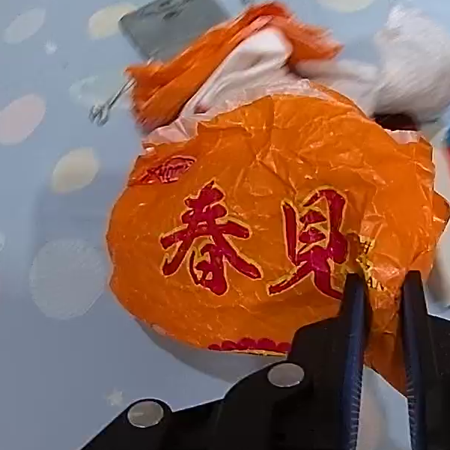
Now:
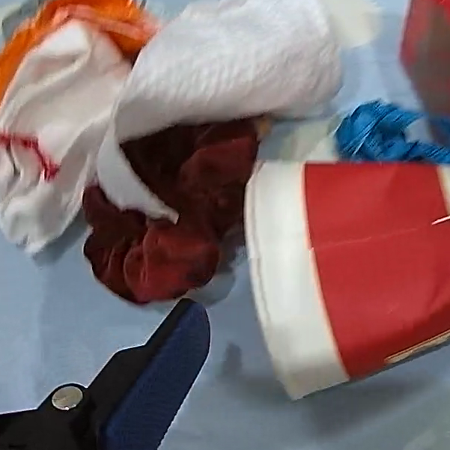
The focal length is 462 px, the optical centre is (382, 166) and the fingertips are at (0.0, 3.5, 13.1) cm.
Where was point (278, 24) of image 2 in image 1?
[431, 51]
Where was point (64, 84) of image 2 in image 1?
[259, 75]
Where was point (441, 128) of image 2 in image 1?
out of view
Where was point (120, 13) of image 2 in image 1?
[301, 26]
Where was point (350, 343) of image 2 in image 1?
out of view
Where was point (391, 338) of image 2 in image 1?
out of view
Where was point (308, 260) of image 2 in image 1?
out of view
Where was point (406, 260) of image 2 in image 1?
out of view
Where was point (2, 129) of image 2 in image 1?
[203, 105]
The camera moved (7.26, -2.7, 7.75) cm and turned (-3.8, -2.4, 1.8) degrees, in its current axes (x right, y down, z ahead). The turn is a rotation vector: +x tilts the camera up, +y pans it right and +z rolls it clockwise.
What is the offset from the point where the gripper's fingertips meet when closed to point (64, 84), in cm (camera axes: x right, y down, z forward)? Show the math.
Match in image 1: (259, 75)
Lens distortion: too large to triangulate
Depth by eye ≈ 15.2 cm
Right of the camera ≈ -12.8 cm
Down from the camera ≈ -3.3 cm
From the fingertips = (right, down, depth) − fingertips = (-12.8, -3.3, 15.2) − (0.0, 3.5, 13.1) = (-12.8, -6.8, 2.1) cm
Would the fingertips close on that exact spot? no
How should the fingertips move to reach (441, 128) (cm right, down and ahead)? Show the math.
Match in image 1: out of view, so can't triangulate
Depth by eye ≈ 19.1 cm
Right of the camera = (x − centre x) × depth / focal length = (441 − 382) × 19.1 / 462 = 2.4 cm
Down from the camera = (y − centre y) × depth / focal length = (128 − 166) × 19.1 / 462 = -1.6 cm
From the fingertips = (right, down, depth) − fingertips = (2.4, -1.6, 19.1) − (0.0, 3.5, 13.1) = (2.4, -5.1, 6.0) cm
Would the fingertips close on that exact spot? no
